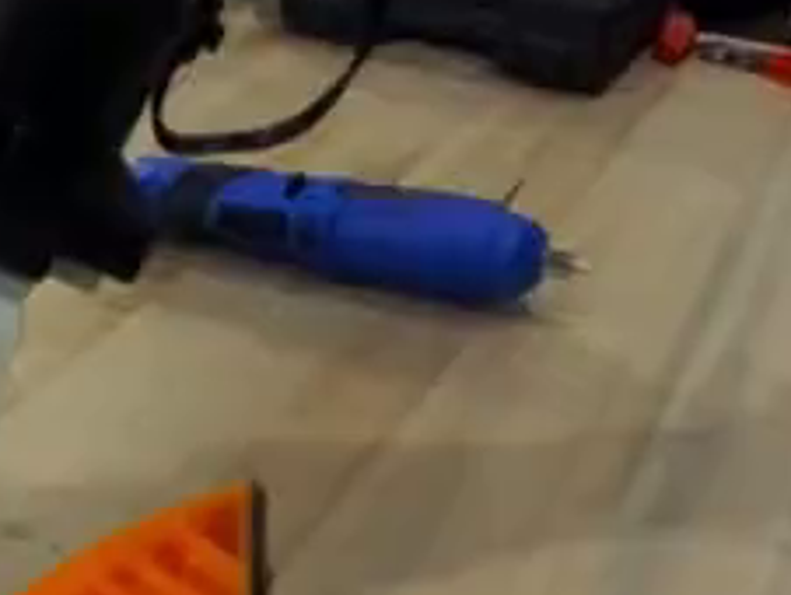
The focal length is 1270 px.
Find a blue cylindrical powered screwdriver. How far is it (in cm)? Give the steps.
Position in the image: (428, 243)
Endpoints: (331, 279), (348, 179)
Span in the image = √((348 - 331)² + (279 - 179)²) = 101 px
Actual span ≈ 4.6 cm
Depth = focal length × actual span / span in the image = 1270 × 4.6 / 101 = 57.8 cm
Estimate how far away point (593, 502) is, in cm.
46.9
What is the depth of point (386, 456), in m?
0.487
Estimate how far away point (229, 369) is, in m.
0.535
